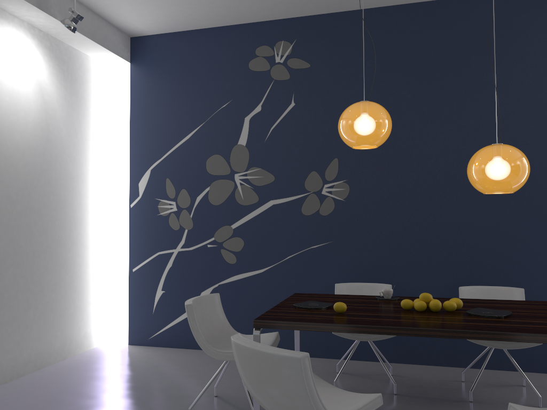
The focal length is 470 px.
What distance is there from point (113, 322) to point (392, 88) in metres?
4.05

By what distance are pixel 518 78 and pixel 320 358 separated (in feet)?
10.7

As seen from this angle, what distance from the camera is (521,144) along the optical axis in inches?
171

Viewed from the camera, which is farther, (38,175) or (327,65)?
(327,65)

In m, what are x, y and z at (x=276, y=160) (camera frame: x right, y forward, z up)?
(0.03, 4.94, 0.46)

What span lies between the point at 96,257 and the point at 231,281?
61.3 inches

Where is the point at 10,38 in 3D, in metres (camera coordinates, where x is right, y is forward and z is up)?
(-2.30, 4.14, 1.46)

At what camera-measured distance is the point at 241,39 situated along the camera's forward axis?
16.7 feet

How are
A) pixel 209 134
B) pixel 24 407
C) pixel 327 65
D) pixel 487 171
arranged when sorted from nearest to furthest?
pixel 487 171
pixel 24 407
pixel 327 65
pixel 209 134

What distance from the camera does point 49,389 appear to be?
3.88 metres

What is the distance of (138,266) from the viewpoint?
5307 millimetres

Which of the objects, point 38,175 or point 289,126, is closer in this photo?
point 38,175

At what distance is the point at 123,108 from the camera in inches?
227

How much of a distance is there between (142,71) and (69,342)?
9.93ft

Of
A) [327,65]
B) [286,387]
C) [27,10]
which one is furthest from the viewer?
[327,65]

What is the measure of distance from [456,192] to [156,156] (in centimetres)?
318

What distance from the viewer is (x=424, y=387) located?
387 cm

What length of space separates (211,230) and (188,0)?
2311 mm

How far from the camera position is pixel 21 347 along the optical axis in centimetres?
420

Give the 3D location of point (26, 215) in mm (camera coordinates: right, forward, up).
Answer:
(-2234, 4284, -94)

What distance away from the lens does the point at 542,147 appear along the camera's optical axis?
4.29 metres

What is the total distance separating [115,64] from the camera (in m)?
5.49
